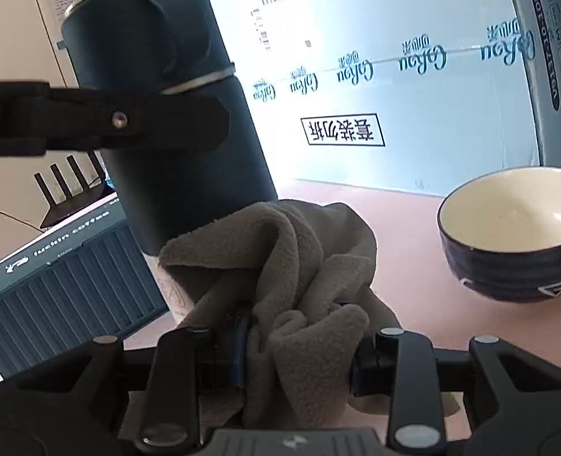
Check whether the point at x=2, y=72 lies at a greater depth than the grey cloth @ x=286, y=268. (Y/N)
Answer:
Y
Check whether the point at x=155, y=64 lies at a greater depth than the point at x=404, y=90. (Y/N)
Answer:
N
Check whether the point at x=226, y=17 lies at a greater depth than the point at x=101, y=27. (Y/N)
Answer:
Y
